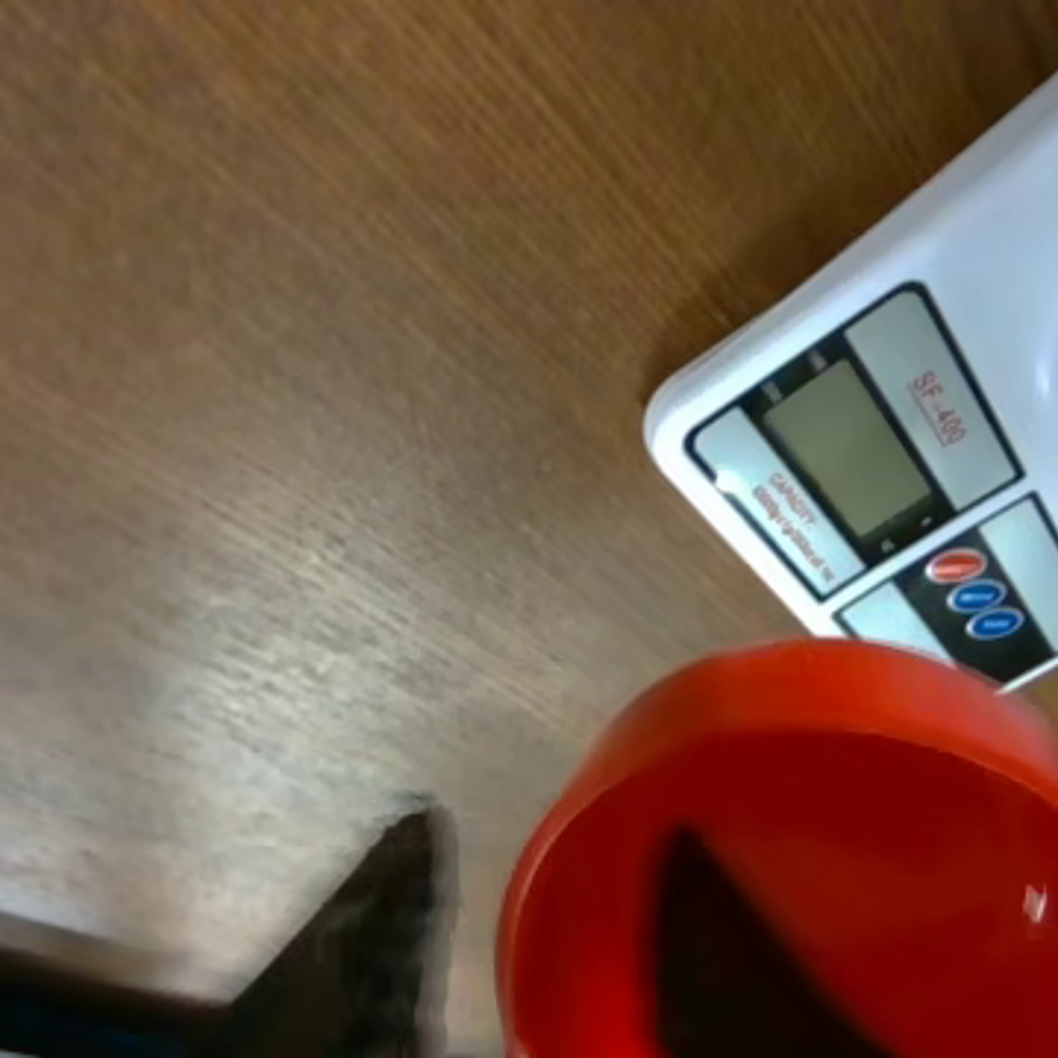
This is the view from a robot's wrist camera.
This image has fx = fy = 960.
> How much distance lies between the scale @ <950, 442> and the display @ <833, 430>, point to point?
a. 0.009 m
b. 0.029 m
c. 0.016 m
b
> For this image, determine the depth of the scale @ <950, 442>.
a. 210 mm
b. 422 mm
a
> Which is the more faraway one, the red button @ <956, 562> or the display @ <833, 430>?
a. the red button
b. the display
a
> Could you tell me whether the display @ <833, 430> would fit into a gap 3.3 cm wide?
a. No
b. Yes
b
